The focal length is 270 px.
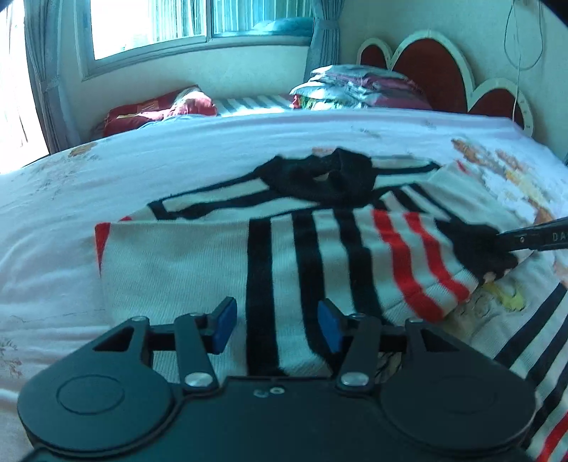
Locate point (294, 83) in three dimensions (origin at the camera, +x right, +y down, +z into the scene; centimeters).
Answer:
(12.3, -118.2, 173.6)

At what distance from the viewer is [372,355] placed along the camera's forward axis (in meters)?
0.069

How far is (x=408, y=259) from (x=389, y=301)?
4.9cm

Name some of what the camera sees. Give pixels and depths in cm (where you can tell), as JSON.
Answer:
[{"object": "red headboard", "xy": [436, 71], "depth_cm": 110.7}, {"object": "bright window", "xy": [199, 25]}, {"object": "small striped knit sweater", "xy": [291, 256], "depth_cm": 20.1}]

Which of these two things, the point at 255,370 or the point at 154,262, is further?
the point at 154,262

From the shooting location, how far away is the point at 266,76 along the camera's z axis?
164.0 centimetres

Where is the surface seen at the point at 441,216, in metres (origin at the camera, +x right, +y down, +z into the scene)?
(0.181, -0.027, 0.252)

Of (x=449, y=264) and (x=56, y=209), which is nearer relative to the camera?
(x=449, y=264)

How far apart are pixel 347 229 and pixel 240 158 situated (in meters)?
0.191

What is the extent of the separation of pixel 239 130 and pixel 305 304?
0.342 meters

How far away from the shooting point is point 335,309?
11.7 centimetres

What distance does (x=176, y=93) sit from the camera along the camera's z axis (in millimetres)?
1409

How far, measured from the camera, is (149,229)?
205mm

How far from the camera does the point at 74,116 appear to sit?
123.7 cm

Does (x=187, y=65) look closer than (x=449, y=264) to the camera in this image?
No

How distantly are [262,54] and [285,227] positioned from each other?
6.070 feet

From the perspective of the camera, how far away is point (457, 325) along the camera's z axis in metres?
0.166

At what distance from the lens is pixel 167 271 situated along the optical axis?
18.4 centimetres
